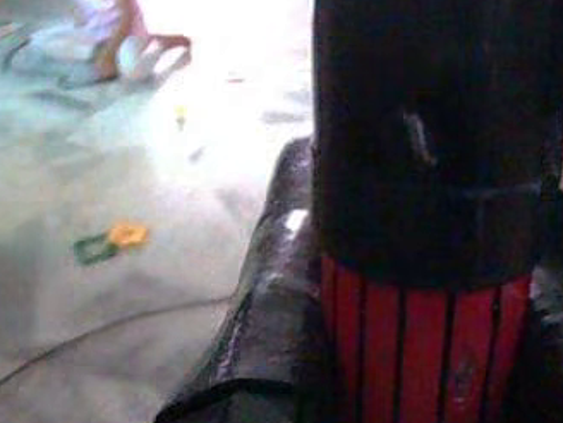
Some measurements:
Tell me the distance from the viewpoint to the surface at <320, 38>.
Roughly 2.4 in.
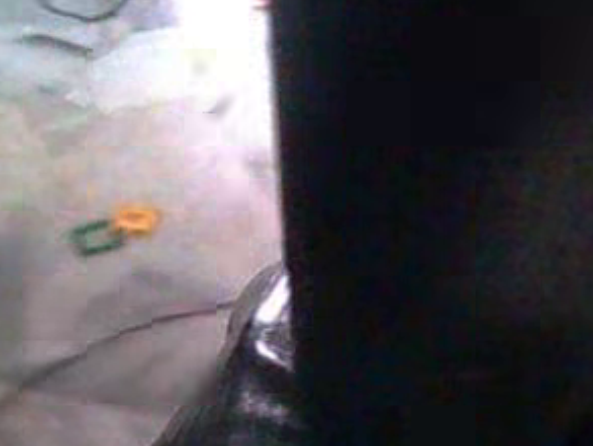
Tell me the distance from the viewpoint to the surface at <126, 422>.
Roughly 41.1 in.
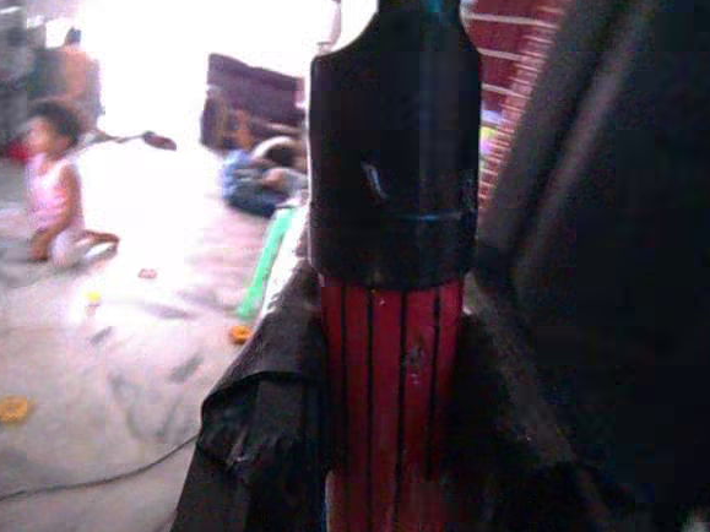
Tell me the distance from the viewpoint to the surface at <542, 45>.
Roughly 30.7 in.
